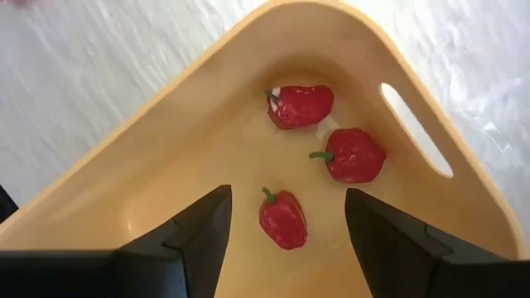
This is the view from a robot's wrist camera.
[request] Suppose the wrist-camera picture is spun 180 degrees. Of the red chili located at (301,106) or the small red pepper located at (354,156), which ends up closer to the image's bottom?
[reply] The red chili
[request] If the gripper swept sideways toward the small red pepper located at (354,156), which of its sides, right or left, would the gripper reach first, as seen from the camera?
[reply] Left
